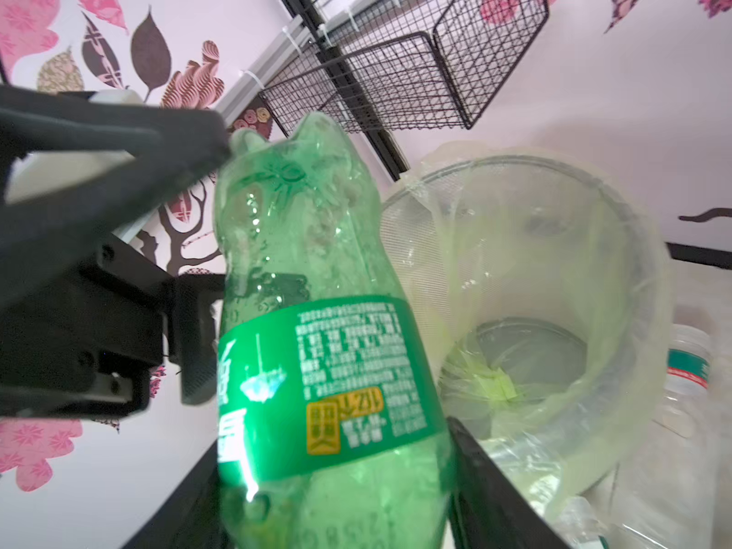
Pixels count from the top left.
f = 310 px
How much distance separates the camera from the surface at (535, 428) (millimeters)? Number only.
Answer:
159
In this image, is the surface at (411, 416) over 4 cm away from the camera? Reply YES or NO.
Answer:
YES.
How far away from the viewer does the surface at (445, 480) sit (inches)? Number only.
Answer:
2.8
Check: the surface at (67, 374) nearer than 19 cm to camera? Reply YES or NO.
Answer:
YES.
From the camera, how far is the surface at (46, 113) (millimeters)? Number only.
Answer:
67
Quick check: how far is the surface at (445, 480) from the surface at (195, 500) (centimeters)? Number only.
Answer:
5.3
